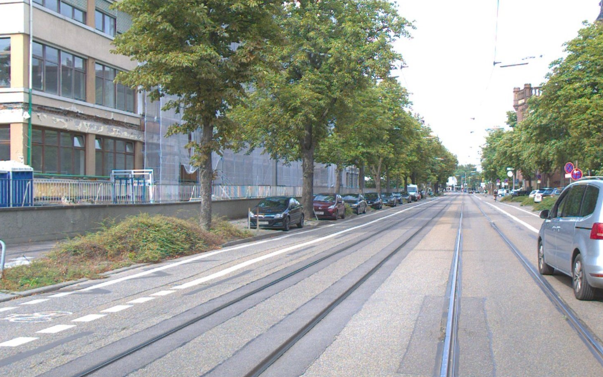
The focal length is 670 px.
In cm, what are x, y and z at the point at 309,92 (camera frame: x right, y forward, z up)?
(36, 3010, 414)

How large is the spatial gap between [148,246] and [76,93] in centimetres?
2948

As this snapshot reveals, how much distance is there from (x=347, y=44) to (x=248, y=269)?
19.7 metres

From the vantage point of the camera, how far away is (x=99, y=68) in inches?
1658

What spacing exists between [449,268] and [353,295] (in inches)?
155

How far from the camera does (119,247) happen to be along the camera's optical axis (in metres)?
15.9

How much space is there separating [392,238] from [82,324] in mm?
14791

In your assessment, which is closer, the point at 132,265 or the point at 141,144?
the point at 132,265

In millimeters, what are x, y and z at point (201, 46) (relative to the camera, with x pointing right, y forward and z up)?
(-2910, 19514, 3936)

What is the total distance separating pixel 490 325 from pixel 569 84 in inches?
1356

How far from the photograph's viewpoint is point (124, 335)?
24.5 ft

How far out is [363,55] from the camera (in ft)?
101

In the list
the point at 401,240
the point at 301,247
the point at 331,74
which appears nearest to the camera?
the point at 301,247

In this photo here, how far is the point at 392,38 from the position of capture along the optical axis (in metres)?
32.6

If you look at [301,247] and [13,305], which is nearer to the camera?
[13,305]

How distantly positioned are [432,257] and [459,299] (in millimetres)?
5659

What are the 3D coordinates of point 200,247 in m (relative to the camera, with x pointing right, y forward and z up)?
(-2.81, 18.80, -1.56)

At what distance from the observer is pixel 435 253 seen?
16.2 meters

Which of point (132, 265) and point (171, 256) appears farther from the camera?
point (171, 256)

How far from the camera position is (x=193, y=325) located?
7.79 m

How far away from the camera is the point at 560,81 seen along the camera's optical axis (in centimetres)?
3775

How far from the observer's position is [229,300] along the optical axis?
379 inches

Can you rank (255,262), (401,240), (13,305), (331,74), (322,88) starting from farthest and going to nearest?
(331,74) → (322,88) → (401,240) → (255,262) → (13,305)
